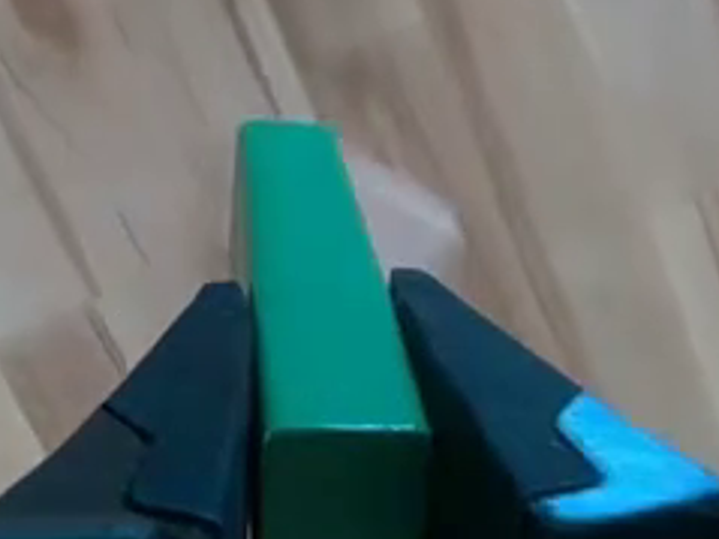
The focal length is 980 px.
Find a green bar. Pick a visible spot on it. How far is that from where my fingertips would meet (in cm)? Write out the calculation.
Where the fingertips would meet: at (312, 322), depth ≈ 10.9 cm
Green bar: at (323, 359), depth ≈ 8.7 cm
Ahead = object depth − fingertip depth = 8.7 − 10.9 = -2.2 cm
Right of the fingertips ≈ -0.1 cm
Down from the fingertips ≈ 0.0 cm
Straight-line distance = √(ahead² + right² + down²) = √((-2.2)² + (-0.1)² + 0.0²) = 2.2 cm
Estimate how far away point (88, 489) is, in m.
0.063
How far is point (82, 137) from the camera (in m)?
0.320
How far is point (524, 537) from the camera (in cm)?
5.8
